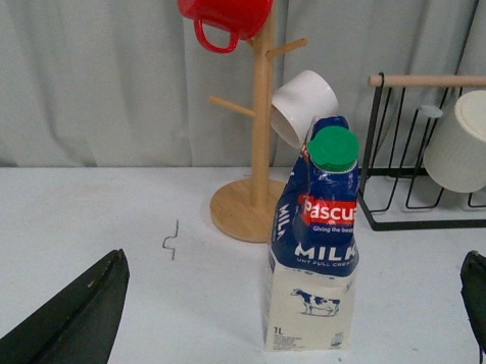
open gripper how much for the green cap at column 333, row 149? approx. 3.2 centimetres
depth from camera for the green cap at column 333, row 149 approx. 26.1 centimetres
